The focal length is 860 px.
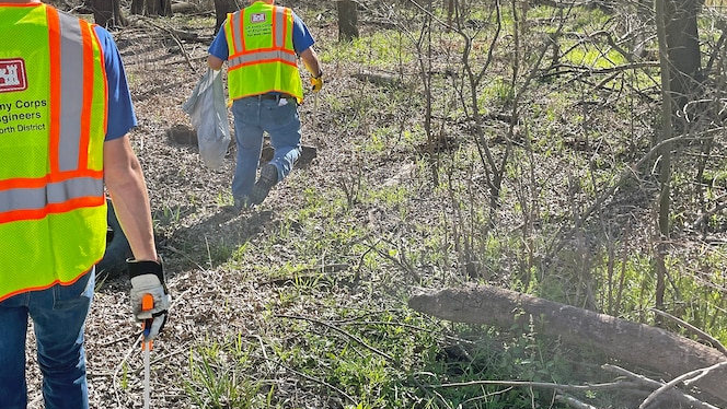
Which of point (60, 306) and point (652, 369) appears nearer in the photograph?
point (60, 306)

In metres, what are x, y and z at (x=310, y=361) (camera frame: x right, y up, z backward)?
(-0.25, -0.74, -4.12)

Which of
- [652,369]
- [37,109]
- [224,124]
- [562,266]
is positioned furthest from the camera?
[224,124]

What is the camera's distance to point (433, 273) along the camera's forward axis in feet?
16.0

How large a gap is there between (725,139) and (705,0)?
1219mm

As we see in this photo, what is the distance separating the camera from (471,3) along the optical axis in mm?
8824

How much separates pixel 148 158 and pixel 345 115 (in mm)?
2450

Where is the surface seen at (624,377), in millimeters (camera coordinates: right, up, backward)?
(1094, -725, -3675)

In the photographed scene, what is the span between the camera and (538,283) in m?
4.69

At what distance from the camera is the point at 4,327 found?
247 cm

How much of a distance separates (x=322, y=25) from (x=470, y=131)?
27.1ft

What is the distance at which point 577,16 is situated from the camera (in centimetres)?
623

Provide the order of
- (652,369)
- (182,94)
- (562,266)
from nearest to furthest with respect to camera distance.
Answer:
(652,369), (562,266), (182,94)

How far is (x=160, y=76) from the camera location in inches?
458

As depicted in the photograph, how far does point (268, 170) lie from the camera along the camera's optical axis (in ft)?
21.3

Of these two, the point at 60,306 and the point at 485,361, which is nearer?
the point at 60,306

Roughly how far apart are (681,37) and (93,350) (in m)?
4.79

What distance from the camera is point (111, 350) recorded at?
169 inches

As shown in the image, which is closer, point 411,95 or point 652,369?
point 652,369

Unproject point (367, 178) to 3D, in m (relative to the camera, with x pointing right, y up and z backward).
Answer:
(0.03, 0.22, -7.37)

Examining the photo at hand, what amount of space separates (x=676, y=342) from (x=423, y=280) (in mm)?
1522

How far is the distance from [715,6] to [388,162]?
3057mm

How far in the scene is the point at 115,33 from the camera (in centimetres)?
1599
